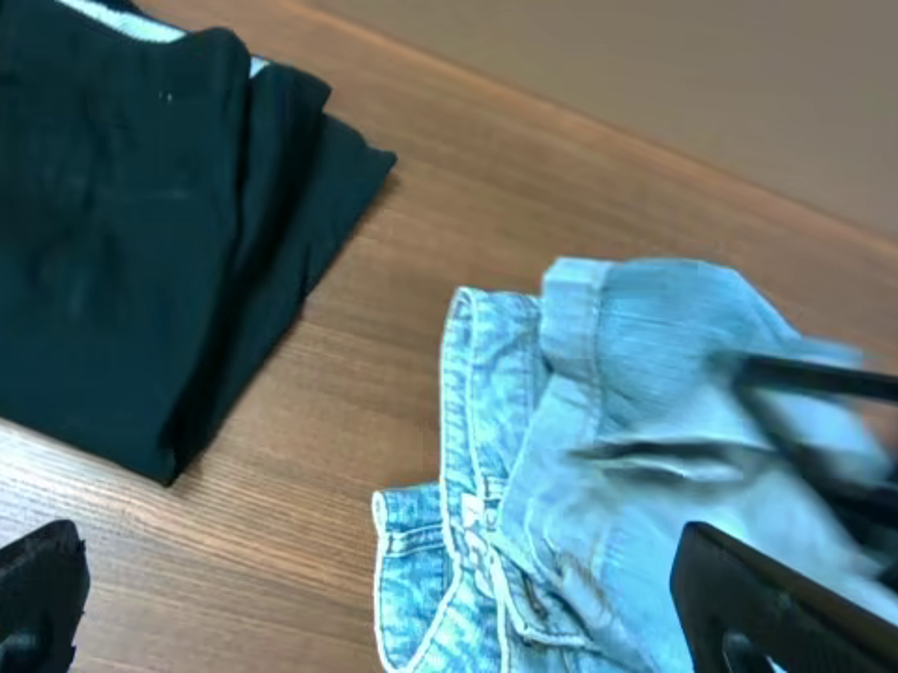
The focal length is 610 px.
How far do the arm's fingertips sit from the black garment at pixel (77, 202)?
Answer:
about 29.6 centimetres
